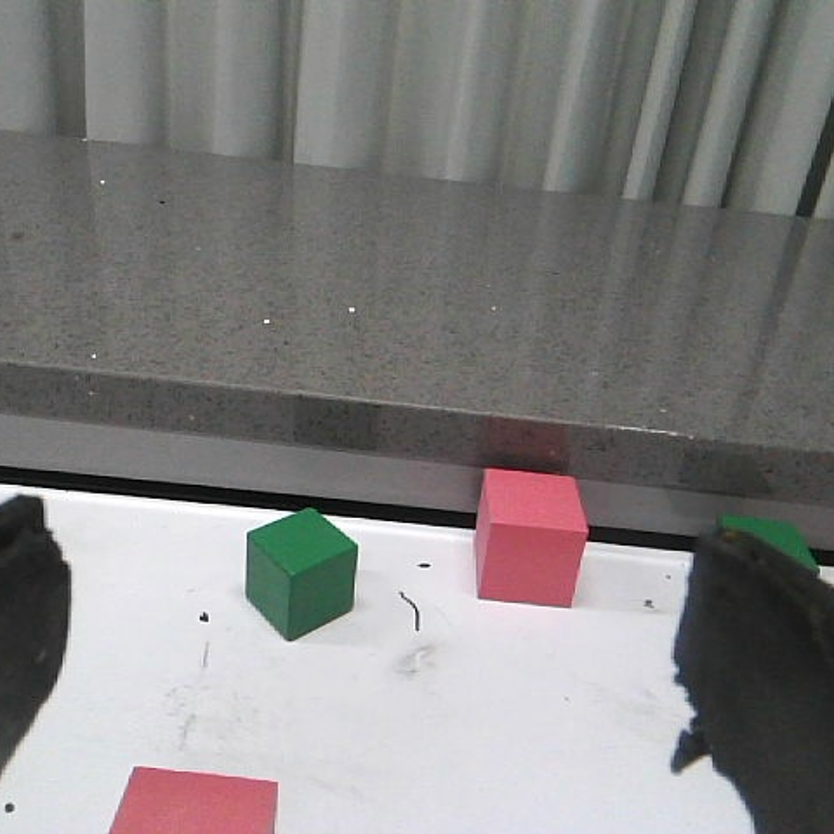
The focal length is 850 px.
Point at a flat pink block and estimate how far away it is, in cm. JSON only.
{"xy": [193, 803], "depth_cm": 33.2}
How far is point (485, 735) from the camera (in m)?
0.45
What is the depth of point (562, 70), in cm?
107.0
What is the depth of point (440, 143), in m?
1.12
